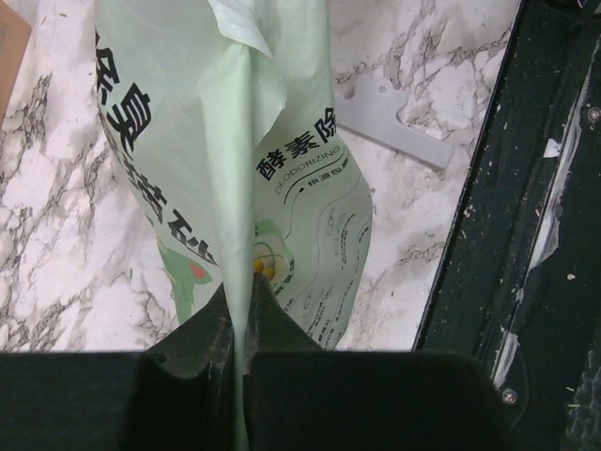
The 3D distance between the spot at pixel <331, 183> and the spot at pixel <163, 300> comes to 22.5 cm.
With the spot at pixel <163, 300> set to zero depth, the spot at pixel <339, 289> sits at -11.7 cm.
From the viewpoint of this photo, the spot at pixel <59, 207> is 34.2 cm away.
